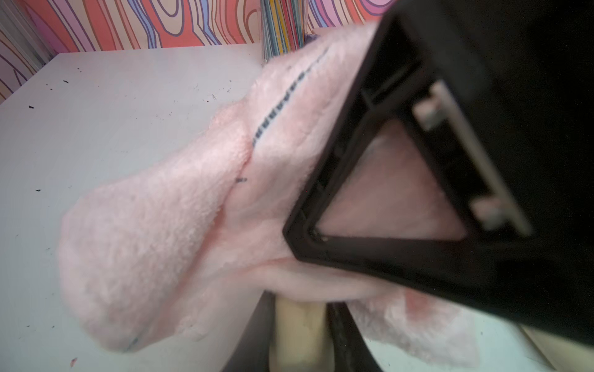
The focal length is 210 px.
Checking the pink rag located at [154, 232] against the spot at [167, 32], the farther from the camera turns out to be the spot at [167, 32].
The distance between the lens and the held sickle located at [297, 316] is 7cm.
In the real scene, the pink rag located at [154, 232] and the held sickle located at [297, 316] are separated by 5cm, point to point.
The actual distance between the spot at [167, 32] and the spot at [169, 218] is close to 57cm.
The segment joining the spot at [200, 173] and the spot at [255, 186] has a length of 2cm.
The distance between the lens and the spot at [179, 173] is 7cm.
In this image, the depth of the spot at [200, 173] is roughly 7cm.
